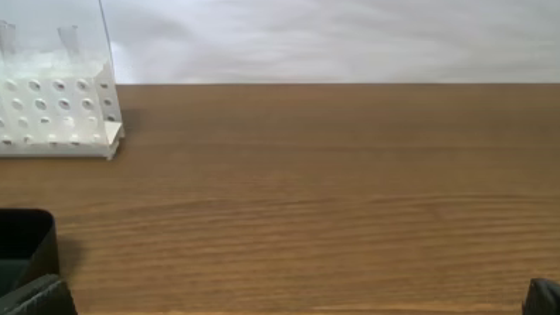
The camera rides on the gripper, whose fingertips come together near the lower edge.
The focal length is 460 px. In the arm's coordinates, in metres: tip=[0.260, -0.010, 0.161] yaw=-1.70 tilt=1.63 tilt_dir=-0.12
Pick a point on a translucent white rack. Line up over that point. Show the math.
Translucent white rack: at (23, 103)
Where the gripper would land: below the picture
Error right in the picture ≈ -0.273 m
Error up in the picture ≈ 0.302 m
Picture right, in the arm's axes = (cos(yaw), sin(yaw)) = (cos(-1.70), sin(-1.70)) = (-0.129, -0.992)
Picture up, in the arm's axes = (-sin(yaw), cos(yaw)) = (0.992, -0.129)
Move = error right × picture right + error up × picture up = -0.273 × (-0.129, -0.992) + 0.302 × (0.992, -0.129) = (0.335, 0.232) m
Target = tip + move = (0.260, -0.010) + (0.335, 0.232) = (0.595, 0.222) m
Length of the move = √(0.335² + 0.232²) = 0.407 m
Lined up before moving (within 0.02 m)? 0.407 ≥ 0.02, so no
